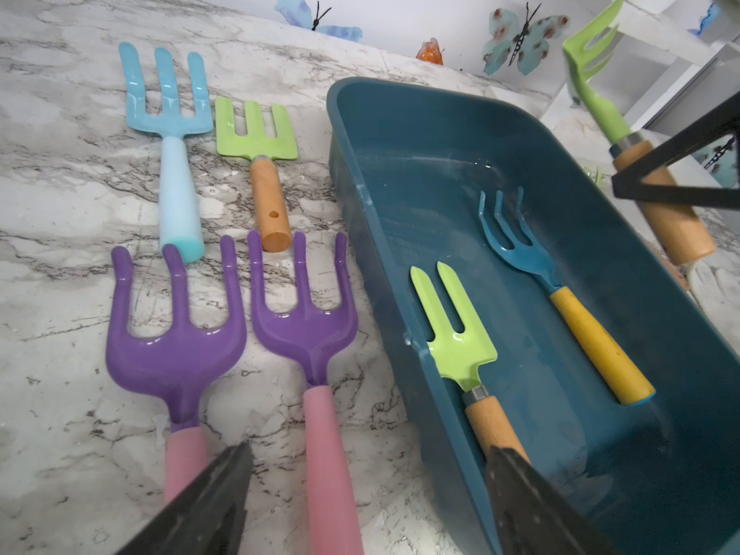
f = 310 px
Question: Estimate the depth separation of point <237, 83> relative to point <447, 366>. Measure in inches. Number only.
Answer: 4.7

Question: quick q: point <656, 480> under 4 inches from the cam? Return a boolean.
Answer: false

Question: Q: distance between point <628, 484> and point <735, 457>? Measure in inches. Number only.
Answer: 2.7

Question: At what distance from the camera does point <6, 141> appear? Measure in inches. Number only.
Answer: 8.6

